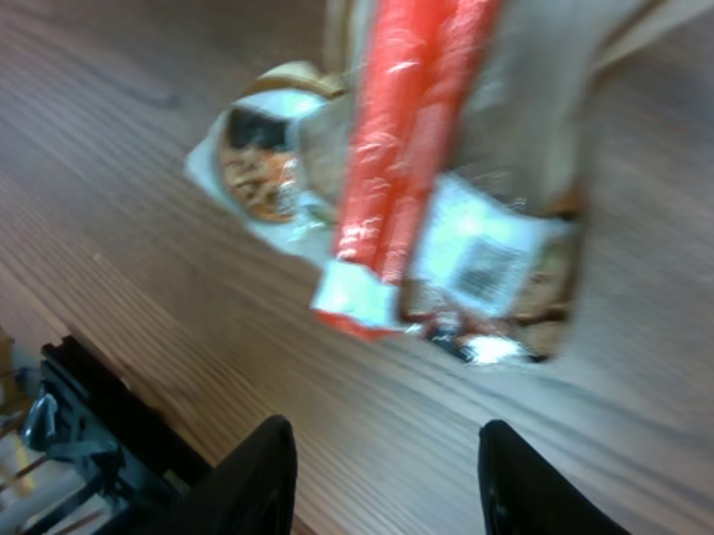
Q: From this vantage point, how far off is the surface at (606, 223)?
A: 5.8in
Q: Distance from camera to the surface at (164, 290) minus distance to the surface at (338, 440): what is it?
A: 1.6in
Q: From where this photo was taken, how far away is the surface at (427, 390)?
A: 8.0in
Q: How distant is the surface at (615, 323) from the surface at (531, 418)?
A: 2.0in
